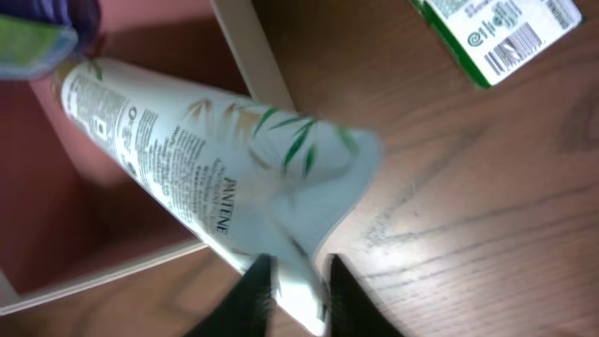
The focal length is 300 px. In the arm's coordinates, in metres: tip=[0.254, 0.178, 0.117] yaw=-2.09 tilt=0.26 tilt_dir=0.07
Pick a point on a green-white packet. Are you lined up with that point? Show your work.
Green-white packet: at (496, 32)
Spot straight below the gripper: (324, 178)
Offset right in the picture ≈ 0.092 m
Offset up in the picture ≈ 0.092 m
Picture right, in the arm's axes = (cos(yaw), sin(yaw)) = (cos(-2.09), sin(-2.09)) = (-0.496, -0.868)
Picture up, in the arm's axes = (-sin(yaw), cos(yaw)) = (0.868, -0.496)
Move = offset right · picture right + offset up · picture up = 0.092 · (-0.496, -0.868) + 0.092 · (0.868, -0.496) = (0.034, -0.125) m
Target = tip + move = (0.254, 0.178) + (0.034, -0.125) = (0.288, 0.053) m
Length of the move = √(0.034² + (-0.125)²) = 0.130 m
Lined up (within 0.02 m)? 0.130 ≥ 0.02, so no
